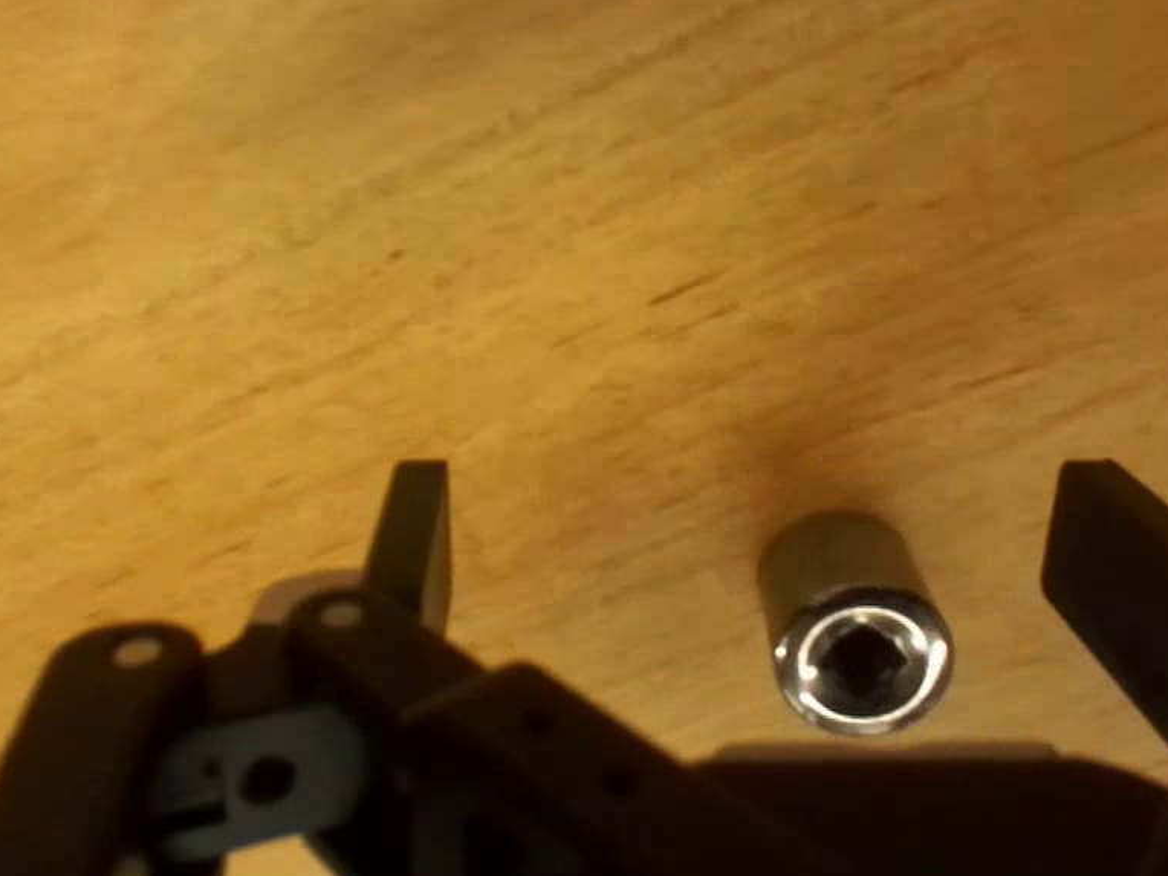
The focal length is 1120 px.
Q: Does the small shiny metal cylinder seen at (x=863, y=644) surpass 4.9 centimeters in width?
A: No
